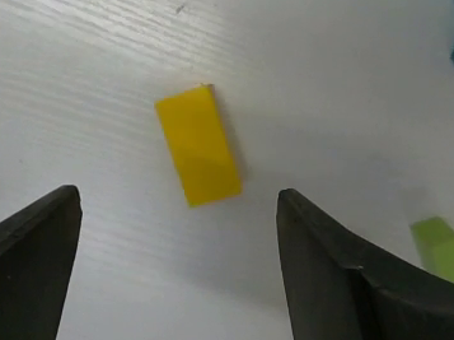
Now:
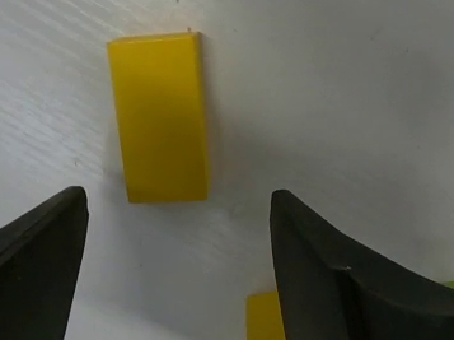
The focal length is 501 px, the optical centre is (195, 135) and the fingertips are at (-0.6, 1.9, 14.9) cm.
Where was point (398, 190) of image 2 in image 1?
[376, 158]
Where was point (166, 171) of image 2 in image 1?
[209, 178]
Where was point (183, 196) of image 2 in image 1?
[224, 194]
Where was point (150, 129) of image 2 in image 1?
[193, 152]
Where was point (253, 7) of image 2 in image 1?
[242, 59]
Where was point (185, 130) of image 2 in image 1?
[215, 147]
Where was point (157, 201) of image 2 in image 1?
[207, 202]
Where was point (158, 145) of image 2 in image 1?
[200, 162]
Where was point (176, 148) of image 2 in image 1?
[212, 161]
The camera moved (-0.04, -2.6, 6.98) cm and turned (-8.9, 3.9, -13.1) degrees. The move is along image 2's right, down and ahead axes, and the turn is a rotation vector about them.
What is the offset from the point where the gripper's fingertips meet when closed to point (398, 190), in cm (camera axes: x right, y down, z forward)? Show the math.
Same point in image 1: (376, 158)
Lens distortion: small
Corrected for the turn = (376, 158) rotated by (8.9, -3.9, 13.1) degrees = (337, 117)
Shift in y = 117 - 190 = -73 px
Pixels from centre = 117 - 135 = -18 px
Depth = (focal length × move down - pixels from centre × move ahead) / shift = (501 × (-2.6) - (-18) × 6.98) / (-73) = (-1302.6 - (-125.64)) / (-73) = -1176.96 / (-73) = 16.1 cm
Right of the camera = (x - centre x) × depth / focal length = (398 - 195) × 16.1 / 501 = 6.5 cm
Down from the camera = (y - centre y) × depth / focal length = (190 - 135) × 16.1 / 501 = 1.8 cm
From the fingertips = (right, down, depth) - fingertips = (6.5, 1.8, 16.1) - (-0.6, 1.9, 14.9) = (7.1, -0.1, 1.2) cm
Between the fingers? no
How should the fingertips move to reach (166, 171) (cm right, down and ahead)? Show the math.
Same point in image 1: (209, 178)
Lens distortion: small
Corrected for the turn = (209, 178) rotated by (8.9, -3.9, 13.1) degrees = (174, 99)
Shift in y = 99 - 171 = -72 px
Pixels from centre = 99 - 135 = -36 px
Depth = (focal length × move down - pixels from centre × move ahead) / shift = (501 × (-2.6) - (-36) × 6.98) / (-72) = (-1302.6 - (-251.28)) / (-72) = -1051.32 / (-72) = 14.6 cm
Right of the camera = (x - centre x) × depth / focal length = (166 - 195) × 14.6 / 501 = -0.8 cm
Down from the camera = (y - centre y) × depth / focal length = (171 - 135) × 14.6 / 501 = 1.0 cm
From the fingertips = (right, down, depth) - fingertips = (-0.8, 1.0, 14.6) - (-0.6, 1.9, 14.9) = (-0.2, -0.9, -0.3) cm
Between the fingers? yes
